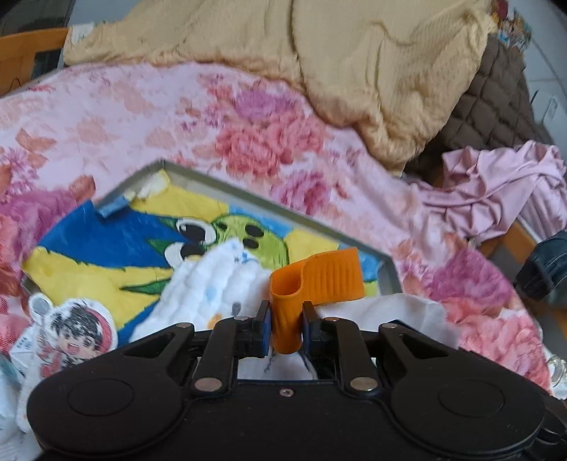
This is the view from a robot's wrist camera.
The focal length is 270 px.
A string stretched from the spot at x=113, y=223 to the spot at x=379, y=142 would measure 577 millimeters.
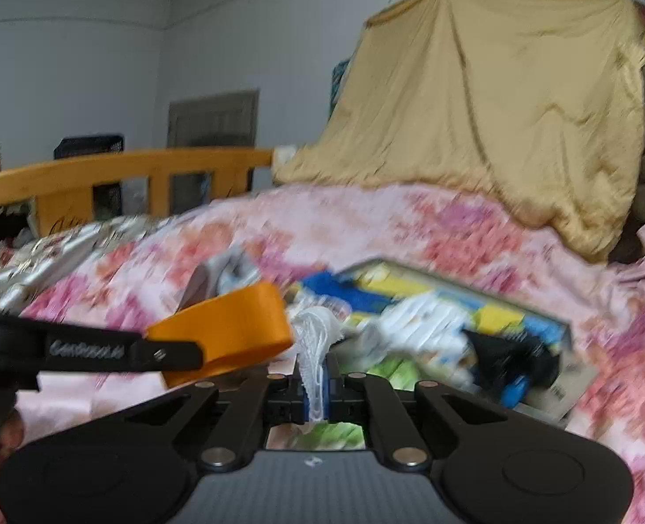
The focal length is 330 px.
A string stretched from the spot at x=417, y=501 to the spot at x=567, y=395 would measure 291 millimeters.
